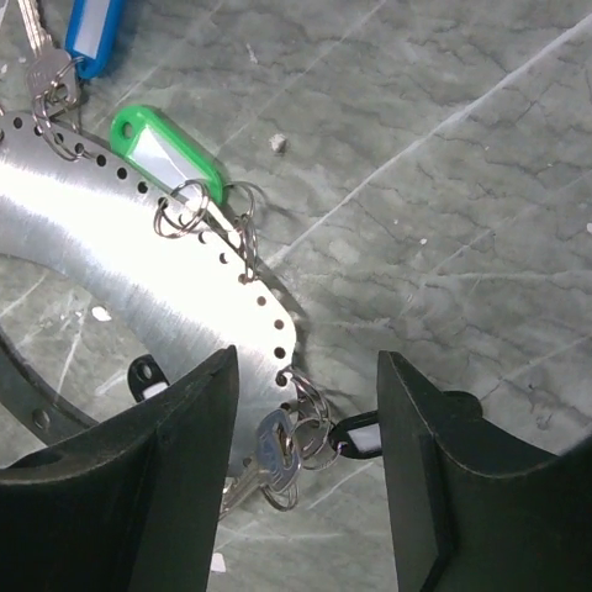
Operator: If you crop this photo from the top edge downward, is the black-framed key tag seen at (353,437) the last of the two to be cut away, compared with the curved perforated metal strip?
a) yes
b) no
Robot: a)
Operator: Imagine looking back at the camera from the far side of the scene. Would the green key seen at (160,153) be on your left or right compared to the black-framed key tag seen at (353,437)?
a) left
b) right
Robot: b)
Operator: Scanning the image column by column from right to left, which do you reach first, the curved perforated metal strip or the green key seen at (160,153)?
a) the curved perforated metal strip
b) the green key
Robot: b)
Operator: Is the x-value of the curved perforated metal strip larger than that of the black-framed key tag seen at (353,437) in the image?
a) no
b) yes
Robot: a)
